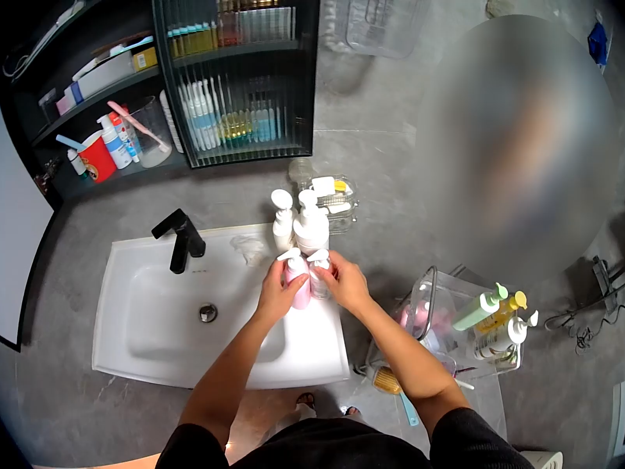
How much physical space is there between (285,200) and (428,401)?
1.463 ft

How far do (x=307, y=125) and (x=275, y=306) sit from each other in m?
0.324

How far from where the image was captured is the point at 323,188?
57.8cm

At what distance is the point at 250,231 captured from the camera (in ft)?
2.350

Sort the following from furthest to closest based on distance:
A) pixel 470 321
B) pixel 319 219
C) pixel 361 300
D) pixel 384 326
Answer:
pixel 470 321 → pixel 319 219 → pixel 361 300 → pixel 384 326

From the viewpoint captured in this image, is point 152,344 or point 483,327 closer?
point 152,344

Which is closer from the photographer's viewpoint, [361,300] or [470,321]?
[361,300]

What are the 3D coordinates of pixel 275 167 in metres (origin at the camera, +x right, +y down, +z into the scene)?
(-0.091, -0.164, 0.569)

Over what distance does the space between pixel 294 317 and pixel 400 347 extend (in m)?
0.315

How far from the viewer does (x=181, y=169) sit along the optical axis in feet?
1.871

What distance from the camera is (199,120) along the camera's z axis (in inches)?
13.33

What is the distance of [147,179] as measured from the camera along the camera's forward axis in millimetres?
599

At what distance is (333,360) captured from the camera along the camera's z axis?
521mm

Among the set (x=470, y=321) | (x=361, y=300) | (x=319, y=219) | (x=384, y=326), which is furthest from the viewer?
(x=470, y=321)

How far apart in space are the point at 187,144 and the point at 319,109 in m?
0.269

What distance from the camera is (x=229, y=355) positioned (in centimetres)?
34.0

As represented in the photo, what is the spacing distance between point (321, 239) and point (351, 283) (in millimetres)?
127

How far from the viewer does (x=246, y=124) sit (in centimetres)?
36.5

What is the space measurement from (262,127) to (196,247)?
42.9cm

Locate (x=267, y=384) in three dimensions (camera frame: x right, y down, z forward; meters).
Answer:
(-0.118, 0.374, 0.516)

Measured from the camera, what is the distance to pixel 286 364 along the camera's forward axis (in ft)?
1.734

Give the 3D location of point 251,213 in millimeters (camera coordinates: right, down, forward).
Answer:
(-176, -61, 677)
